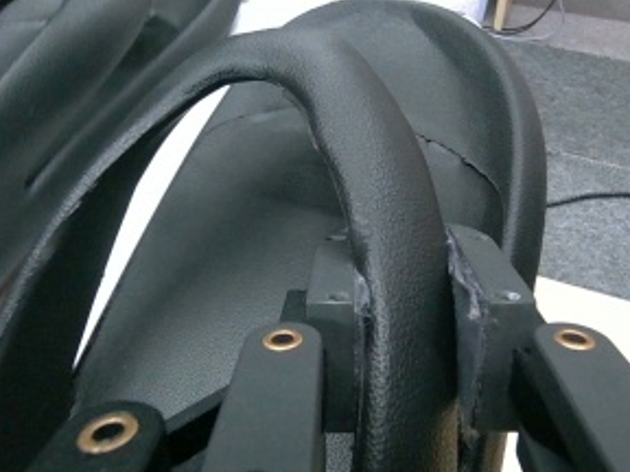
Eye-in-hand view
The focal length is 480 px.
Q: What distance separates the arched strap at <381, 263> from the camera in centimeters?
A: approx. 8.0 cm
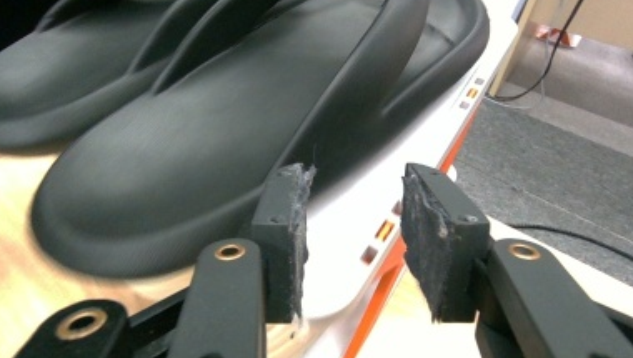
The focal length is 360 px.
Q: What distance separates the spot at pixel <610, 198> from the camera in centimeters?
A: approx. 113.9 cm
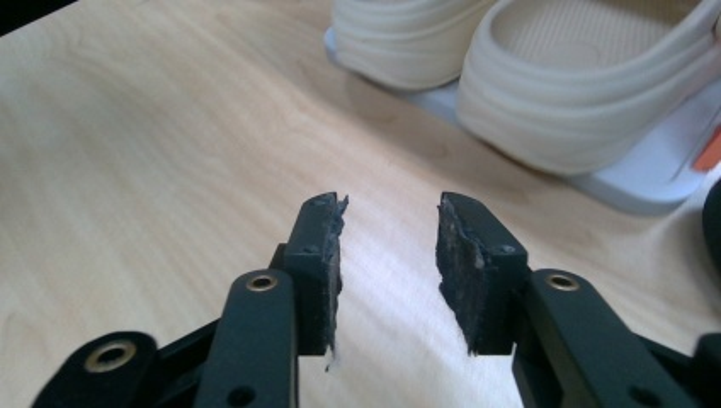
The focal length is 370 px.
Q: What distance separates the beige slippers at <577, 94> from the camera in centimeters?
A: approx. 14.1 cm
